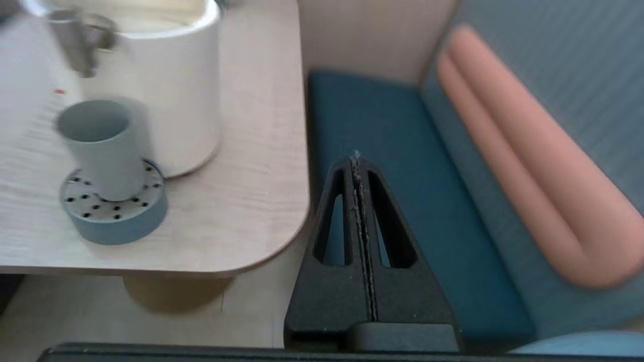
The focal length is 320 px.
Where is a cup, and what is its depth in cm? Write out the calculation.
Location: (92, 126)
Edge pixels: (81, 102), (134, 194)
Size in the image = sqrt((134 - 81)^2 + (194 - 102)^2) = 106 px
True size ≈ 12.4 cm
Depth = focal length * true size / size in the image = 320 * 12.4 / 106 = 37.4 cm
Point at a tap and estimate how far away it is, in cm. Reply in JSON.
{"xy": [81, 36], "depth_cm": 30.0}
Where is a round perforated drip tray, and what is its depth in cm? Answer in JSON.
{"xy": [112, 222], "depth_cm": 39.8}
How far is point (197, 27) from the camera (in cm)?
38.5
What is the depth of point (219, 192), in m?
0.520
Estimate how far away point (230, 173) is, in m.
0.550
